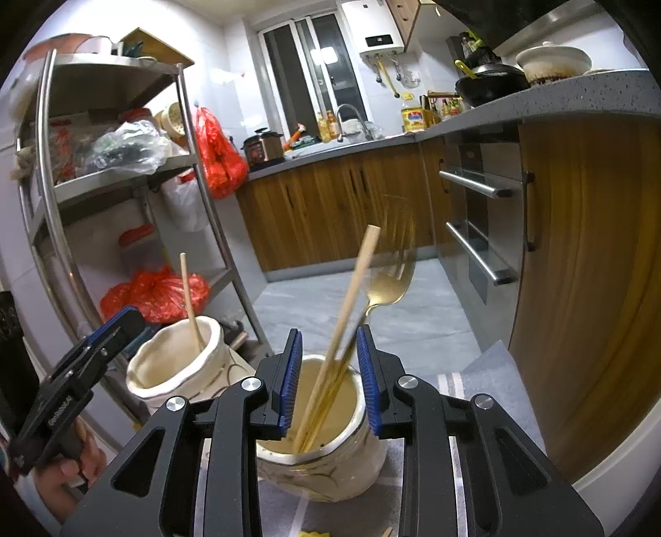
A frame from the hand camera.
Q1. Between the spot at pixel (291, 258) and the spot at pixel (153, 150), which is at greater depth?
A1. The spot at pixel (291, 258) lies farther out.

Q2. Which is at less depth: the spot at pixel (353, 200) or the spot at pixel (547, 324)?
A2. It looks like the spot at pixel (547, 324) is nearer.

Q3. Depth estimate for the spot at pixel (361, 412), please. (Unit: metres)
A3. It's 0.11 m away.

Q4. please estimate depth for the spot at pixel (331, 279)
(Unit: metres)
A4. I'd estimate 1.65 m.

